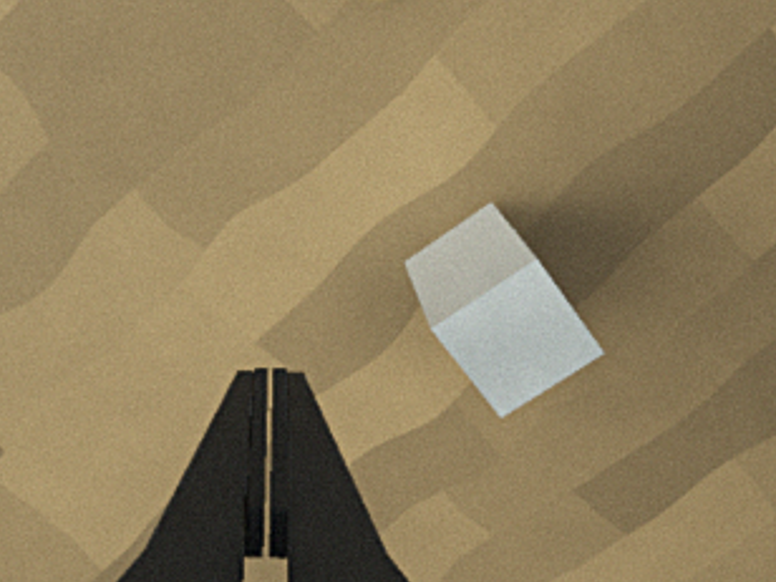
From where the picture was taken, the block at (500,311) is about 136 millimetres away.
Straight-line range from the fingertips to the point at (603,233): 75 millimetres.
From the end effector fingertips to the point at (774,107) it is 110 millimetres.
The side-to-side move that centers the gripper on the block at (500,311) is 39 millimetres to the right.
